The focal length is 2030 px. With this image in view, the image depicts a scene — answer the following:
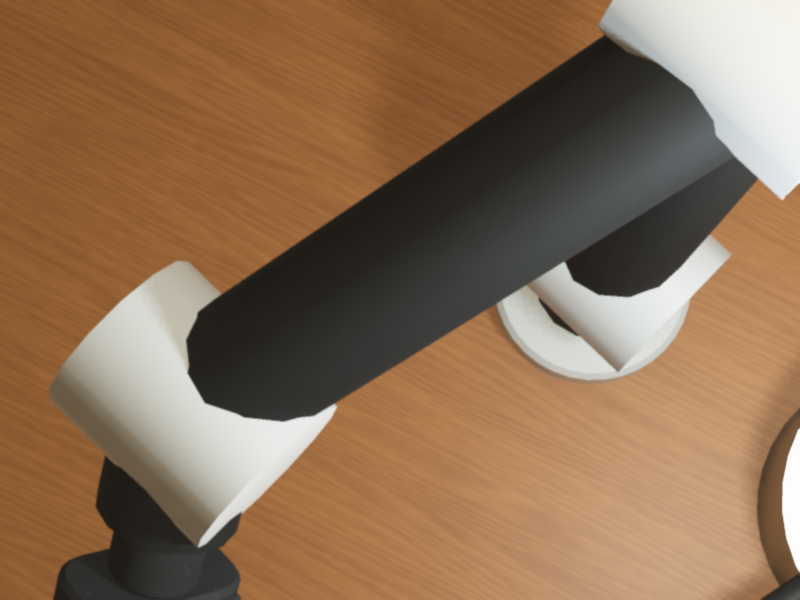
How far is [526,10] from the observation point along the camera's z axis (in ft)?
4.732

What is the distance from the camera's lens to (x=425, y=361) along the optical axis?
140.7cm

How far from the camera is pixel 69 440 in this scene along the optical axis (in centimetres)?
140.0

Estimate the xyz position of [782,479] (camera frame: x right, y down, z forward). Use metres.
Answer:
(0.242, 0.114, 1.286)

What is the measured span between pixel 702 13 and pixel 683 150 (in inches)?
2.68

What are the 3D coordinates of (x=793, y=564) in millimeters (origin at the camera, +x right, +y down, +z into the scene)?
(248, 167, 1281)

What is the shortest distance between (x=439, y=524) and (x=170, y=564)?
0.340m

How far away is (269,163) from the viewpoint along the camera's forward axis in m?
1.427

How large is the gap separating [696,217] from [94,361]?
0.315 meters

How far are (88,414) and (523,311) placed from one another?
16.57 inches

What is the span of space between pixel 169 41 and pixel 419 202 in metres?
0.541

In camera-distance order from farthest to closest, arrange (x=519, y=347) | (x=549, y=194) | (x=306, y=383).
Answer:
1. (x=519, y=347)
2. (x=306, y=383)
3. (x=549, y=194)

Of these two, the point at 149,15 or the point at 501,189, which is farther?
the point at 149,15

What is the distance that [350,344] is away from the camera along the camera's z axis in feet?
3.209

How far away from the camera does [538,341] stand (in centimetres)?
137.3

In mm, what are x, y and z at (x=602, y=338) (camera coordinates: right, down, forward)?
(123, 23, 1231)

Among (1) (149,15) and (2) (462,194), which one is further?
(1) (149,15)

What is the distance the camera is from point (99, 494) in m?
1.078

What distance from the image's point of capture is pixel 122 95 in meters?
1.435

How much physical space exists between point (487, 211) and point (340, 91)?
0.526 meters

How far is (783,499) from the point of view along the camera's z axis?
1277 mm

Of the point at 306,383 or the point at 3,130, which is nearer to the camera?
the point at 306,383

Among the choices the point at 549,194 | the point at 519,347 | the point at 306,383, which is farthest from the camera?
the point at 519,347
